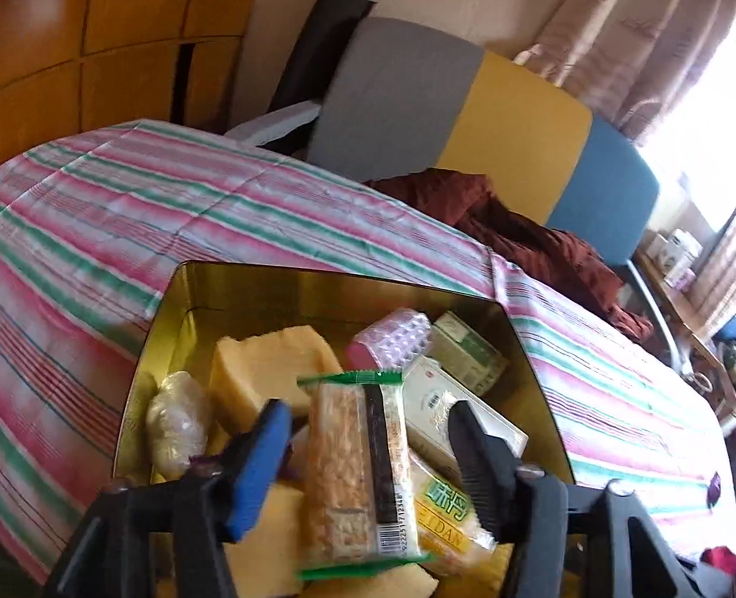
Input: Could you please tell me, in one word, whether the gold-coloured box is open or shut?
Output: Open
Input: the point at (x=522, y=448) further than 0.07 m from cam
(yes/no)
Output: Yes.
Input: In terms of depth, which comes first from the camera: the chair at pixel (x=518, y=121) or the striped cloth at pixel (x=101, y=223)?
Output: The striped cloth.
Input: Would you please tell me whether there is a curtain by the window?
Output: Yes, there is a curtain by the window.
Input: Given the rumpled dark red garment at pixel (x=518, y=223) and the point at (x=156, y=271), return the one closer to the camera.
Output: The point at (x=156, y=271).
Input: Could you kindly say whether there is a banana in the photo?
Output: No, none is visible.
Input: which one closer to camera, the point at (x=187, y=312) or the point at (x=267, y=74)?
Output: The point at (x=187, y=312).
